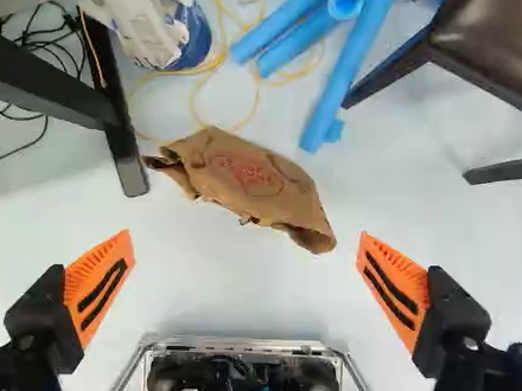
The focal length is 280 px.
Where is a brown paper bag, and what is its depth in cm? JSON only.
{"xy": [222, 168], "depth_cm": 58.6}
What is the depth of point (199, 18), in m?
0.717
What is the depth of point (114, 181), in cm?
80.9
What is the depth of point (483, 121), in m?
0.824
